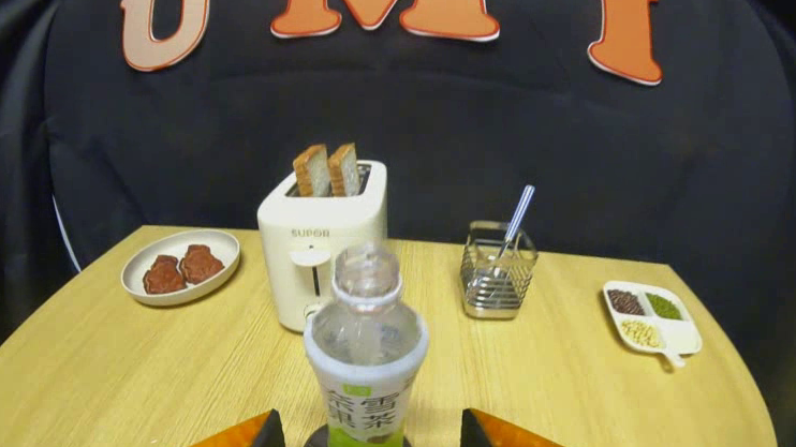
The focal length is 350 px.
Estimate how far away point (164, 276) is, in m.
0.448
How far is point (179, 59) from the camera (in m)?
0.476
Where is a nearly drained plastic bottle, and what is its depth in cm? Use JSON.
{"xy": [365, 364], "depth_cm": 13.5}
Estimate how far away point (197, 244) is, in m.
0.519
